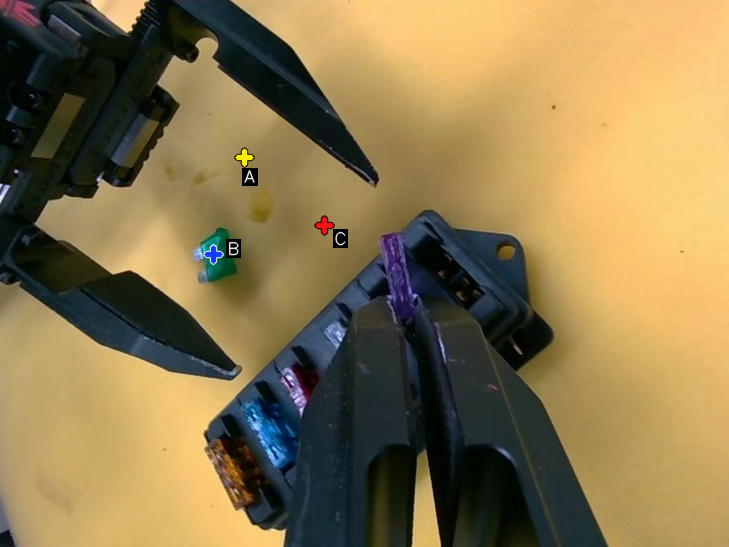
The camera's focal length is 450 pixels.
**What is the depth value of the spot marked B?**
Roughly 0.174 m

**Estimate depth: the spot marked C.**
Roughly 0.160 m

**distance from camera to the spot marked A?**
Roughly 0.181 m

